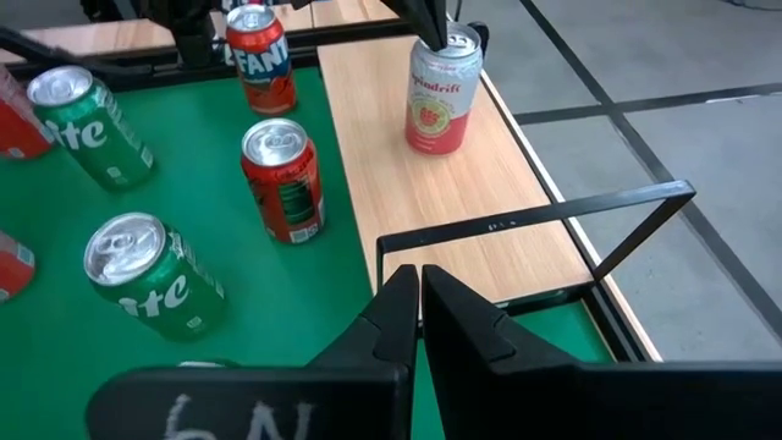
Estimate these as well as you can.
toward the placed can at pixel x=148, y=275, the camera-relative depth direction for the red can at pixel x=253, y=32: closer
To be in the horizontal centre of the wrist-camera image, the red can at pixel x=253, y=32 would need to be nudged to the right.
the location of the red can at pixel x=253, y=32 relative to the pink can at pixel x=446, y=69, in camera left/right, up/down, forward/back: 19.5 centimetres left, 7.7 centimetres up and 9.8 centimetres forward
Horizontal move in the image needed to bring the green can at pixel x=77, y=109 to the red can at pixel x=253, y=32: right.
